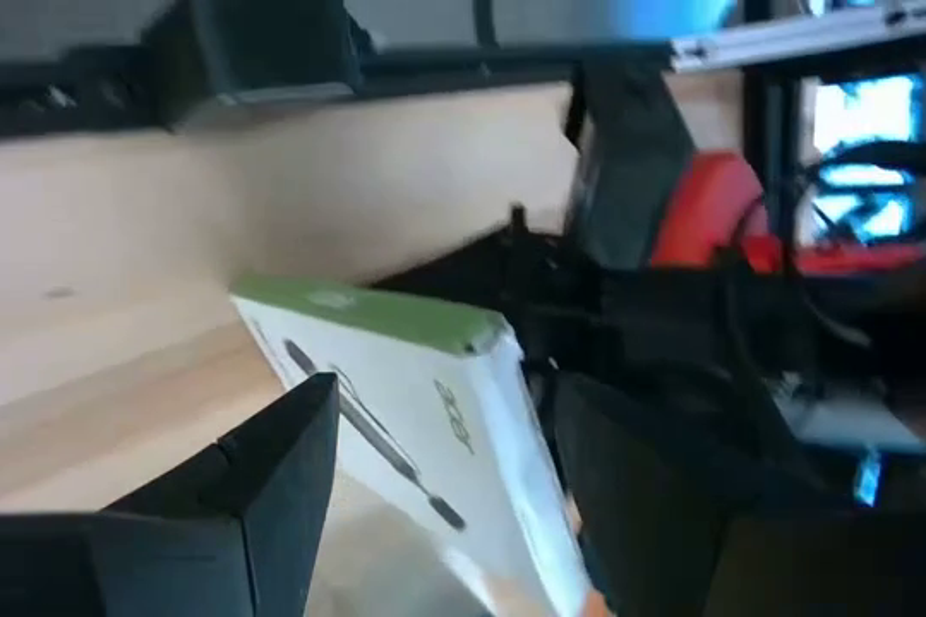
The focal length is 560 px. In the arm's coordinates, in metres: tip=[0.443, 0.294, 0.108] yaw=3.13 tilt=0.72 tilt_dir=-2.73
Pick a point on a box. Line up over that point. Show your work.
Box: pixel (408, 395)
Where the gripper would land: (237, 338)
Error right in the picture: about 0.007 m
Error up in the picture: about -0.004 m
Picture right, in the arm's axes = (cos(yaw), sin(yaw)) = (cos(3.13), sin(3.13)) = (-1.000, 0.012)
Picture up, in the arm's axes = (-sin(yaw), cos(yaw)) = (-0.012, -1.000)
Move = error right * picture right + error up * picture up = 0.007 * (-1.000, 0.012) + (-0.004) * (-0.012, -1.000) = (-0.007, 0.004) m
Target = tip + move = (0.443, 0.294) + (-0.007, 0.004) = (0.436, 0.298) m
Distance to move = sqrt((-0.007)^2 + 0.004^2) = 0.008 m
Lined up already (within 0.02 m)? 0.008 < 0.02, so yes
